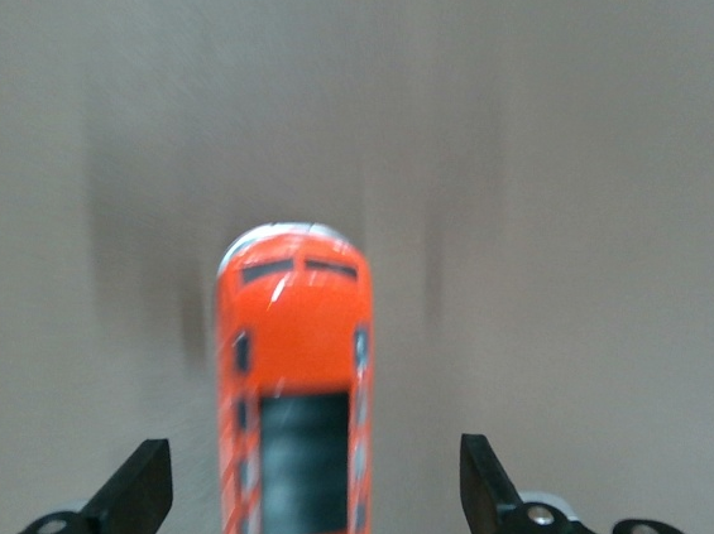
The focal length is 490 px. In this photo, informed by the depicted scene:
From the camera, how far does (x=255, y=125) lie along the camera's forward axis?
18.1cm

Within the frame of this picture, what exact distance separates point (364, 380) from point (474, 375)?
59mm

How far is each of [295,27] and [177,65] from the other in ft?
0.148

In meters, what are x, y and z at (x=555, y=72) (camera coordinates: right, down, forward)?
(0.083, -0.081, 0.204)

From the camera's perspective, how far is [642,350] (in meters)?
0.231

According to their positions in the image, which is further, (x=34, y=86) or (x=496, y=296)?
(x=496, y=296)

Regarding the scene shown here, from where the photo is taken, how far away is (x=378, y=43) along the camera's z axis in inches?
7.36

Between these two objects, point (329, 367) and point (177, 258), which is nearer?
point (329, 367)

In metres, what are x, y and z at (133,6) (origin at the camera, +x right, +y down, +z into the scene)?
(-0.078, -0.091, 0.167)

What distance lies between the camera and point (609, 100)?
0.692 ft

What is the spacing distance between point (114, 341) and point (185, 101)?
0.303 feet

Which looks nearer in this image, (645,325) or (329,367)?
(329,367)

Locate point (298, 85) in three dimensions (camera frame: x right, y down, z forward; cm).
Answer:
(-2.2, -6.8, 18.3)

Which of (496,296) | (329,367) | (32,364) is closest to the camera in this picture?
(329,367)

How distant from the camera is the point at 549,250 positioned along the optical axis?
214mm

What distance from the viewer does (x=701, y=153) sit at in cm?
22.4

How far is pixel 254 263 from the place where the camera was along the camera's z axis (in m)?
0.154

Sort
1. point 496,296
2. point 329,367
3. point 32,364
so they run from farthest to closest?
point 496,296 → point 32,364 → point 329,367

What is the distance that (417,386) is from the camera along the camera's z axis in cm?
20.9

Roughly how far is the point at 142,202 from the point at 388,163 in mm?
94

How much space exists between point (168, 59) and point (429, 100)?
99 millimetres

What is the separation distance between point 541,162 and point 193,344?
0.160 metres

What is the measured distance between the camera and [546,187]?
210mm
